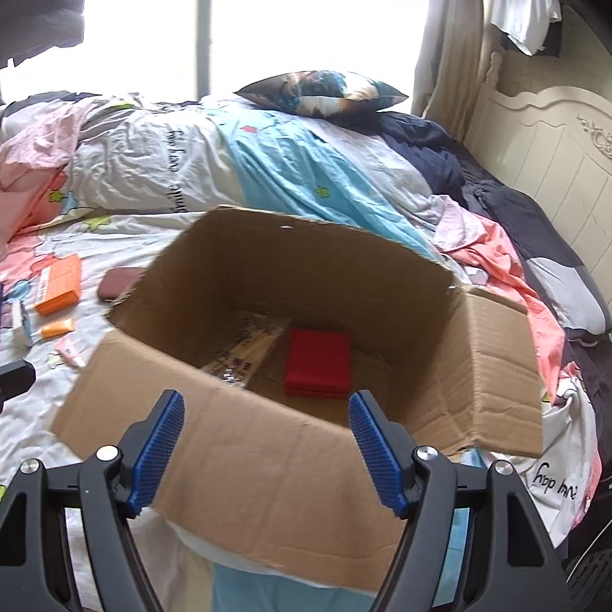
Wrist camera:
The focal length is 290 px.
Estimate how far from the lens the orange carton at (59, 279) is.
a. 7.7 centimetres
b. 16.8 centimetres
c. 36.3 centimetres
c

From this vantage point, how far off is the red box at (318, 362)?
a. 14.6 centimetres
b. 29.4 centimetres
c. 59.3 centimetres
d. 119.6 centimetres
b

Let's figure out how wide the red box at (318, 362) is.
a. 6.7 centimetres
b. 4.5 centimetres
a

